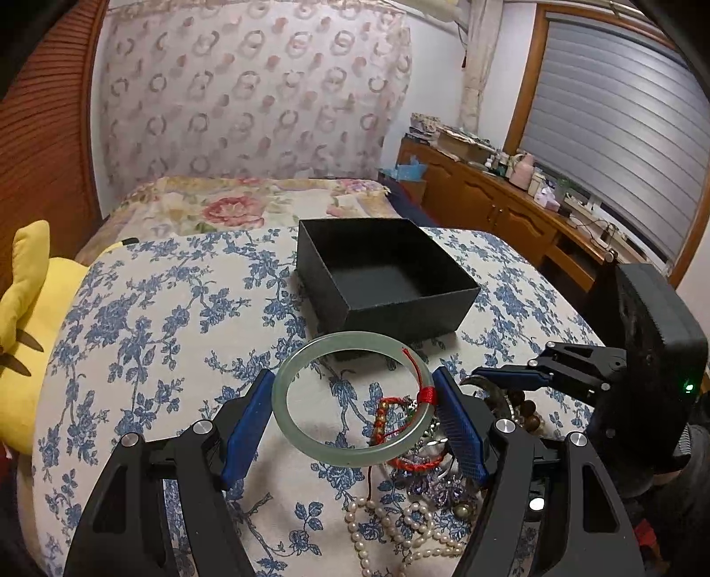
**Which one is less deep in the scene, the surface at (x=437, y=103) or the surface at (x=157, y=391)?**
surface at (x=157, y=391)

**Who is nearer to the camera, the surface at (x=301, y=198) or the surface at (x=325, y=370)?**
surface at (x=325, y=370)

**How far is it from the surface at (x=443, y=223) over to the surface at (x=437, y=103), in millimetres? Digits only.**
1199

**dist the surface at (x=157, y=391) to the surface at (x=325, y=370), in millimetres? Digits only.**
130

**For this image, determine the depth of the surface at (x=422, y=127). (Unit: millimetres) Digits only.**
1850

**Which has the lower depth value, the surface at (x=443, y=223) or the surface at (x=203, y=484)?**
surface at (x=203, y=484)

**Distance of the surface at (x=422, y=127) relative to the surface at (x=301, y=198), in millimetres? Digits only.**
1435

